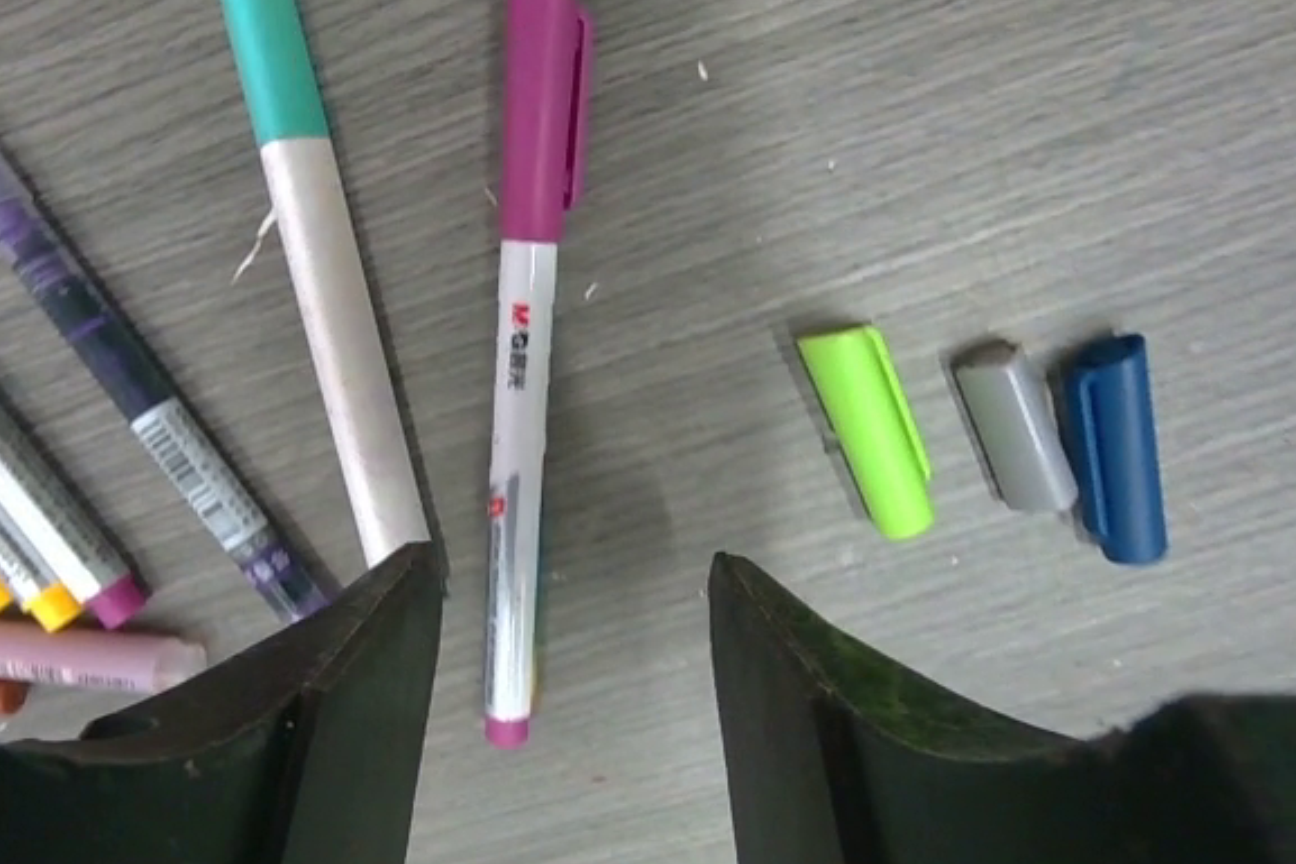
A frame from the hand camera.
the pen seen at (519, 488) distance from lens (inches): 6.4
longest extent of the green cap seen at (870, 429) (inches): 1.6
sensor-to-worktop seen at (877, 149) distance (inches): 6.1
